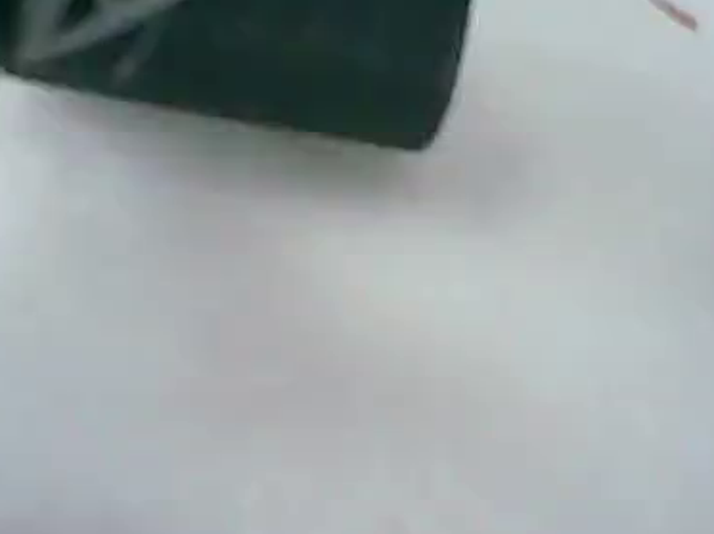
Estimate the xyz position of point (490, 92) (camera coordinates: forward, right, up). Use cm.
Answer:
(7.3, 1.1, 1.4)

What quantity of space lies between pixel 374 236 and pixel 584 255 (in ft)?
0.052

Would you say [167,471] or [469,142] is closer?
[167,471]

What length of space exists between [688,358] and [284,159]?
0.032 meters

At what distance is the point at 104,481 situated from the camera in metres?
0.047

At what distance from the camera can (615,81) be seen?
78mm

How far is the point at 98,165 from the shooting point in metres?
0.059

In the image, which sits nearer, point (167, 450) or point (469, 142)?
point (167, 450)

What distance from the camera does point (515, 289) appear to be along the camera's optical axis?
2.46 inches

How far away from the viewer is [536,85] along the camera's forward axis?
7.5 cm

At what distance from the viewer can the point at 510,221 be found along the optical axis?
0.066 metres

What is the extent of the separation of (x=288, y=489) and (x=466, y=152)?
3.1cm

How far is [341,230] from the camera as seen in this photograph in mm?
62

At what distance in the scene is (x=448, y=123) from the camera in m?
0.070

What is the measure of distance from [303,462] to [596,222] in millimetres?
31

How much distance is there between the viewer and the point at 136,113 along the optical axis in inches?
2.48

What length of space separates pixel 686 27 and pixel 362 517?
0.058 meters

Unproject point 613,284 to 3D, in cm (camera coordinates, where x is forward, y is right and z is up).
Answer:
(6.5, 1.8, -0.1)

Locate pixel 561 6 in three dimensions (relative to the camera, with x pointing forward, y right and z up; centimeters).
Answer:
(8.2, 1.8, 2.3)
